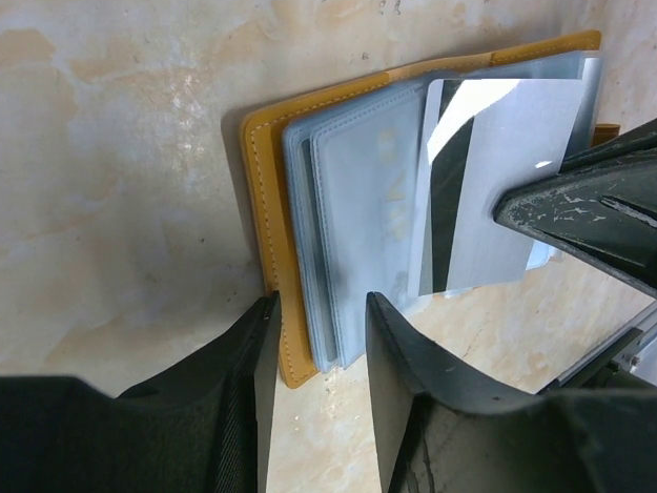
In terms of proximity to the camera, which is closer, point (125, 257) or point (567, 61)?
point (125, 257)

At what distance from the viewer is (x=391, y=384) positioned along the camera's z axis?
8.6cm

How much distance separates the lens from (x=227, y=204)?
130 mm

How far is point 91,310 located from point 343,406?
0.404 ft

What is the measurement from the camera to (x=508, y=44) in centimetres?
18.4

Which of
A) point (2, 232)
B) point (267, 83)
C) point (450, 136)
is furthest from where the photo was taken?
point (450, 136)

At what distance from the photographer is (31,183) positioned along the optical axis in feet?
0.318

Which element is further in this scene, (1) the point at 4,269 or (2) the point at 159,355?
(2) the point at 159,355

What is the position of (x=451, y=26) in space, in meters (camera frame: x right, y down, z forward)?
(0.044, -0.078, 0.160)

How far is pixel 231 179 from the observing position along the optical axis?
12.7 centimetres

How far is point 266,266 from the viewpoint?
14.4 centimetres

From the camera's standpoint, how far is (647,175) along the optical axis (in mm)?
157

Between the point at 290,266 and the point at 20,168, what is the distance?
7.8 cm

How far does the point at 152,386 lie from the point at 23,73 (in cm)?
6.8

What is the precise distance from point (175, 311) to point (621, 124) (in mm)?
293

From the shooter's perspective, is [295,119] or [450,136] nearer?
[295,119]

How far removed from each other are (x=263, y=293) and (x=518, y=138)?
0.349ft

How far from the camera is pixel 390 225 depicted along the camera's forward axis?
0.523ft

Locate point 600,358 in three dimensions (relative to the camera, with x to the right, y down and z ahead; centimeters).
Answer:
(26.3, 10.9, 44.0)

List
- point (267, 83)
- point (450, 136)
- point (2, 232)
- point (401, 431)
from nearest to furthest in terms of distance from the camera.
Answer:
point (401, 431) → point (2, 232) → point (267, 83) → point (450, 136)

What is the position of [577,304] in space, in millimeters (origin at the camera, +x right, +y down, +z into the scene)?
(195, 45, 356)

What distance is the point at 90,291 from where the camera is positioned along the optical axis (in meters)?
0.114

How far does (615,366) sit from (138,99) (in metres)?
0.495
